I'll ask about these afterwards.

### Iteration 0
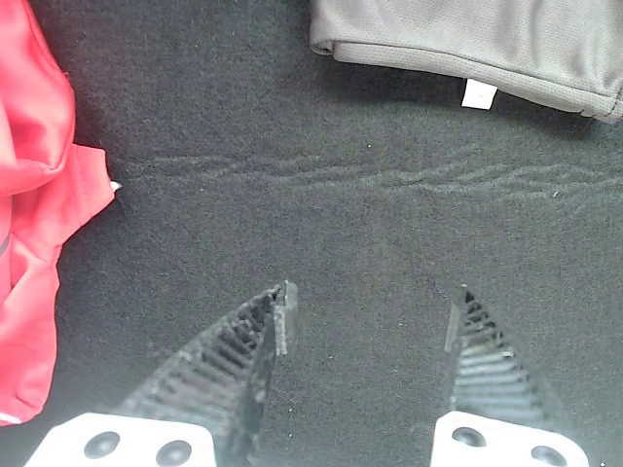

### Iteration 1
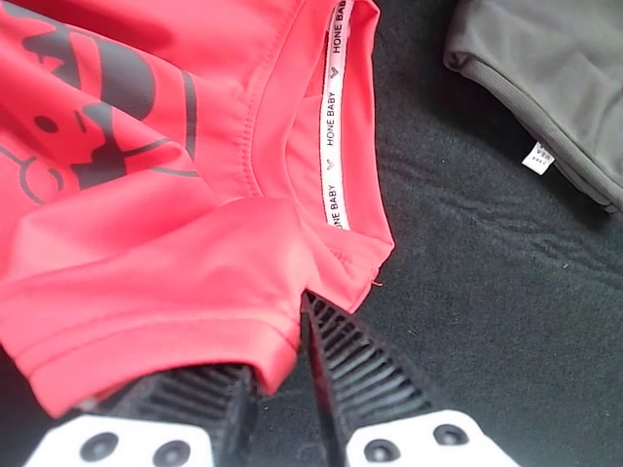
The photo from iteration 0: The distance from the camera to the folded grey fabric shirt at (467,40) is 0.184 metres.
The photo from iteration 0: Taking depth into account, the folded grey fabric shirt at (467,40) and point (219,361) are 0.162 metres apart.
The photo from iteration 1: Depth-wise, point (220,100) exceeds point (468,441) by 0.104 metres.
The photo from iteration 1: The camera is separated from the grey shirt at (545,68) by 0.223 metres.
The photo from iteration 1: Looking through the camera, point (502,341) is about 0.250 metres away.
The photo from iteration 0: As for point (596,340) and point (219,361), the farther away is point (596,340).
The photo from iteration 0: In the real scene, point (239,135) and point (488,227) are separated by 0.137 metres, point to point.
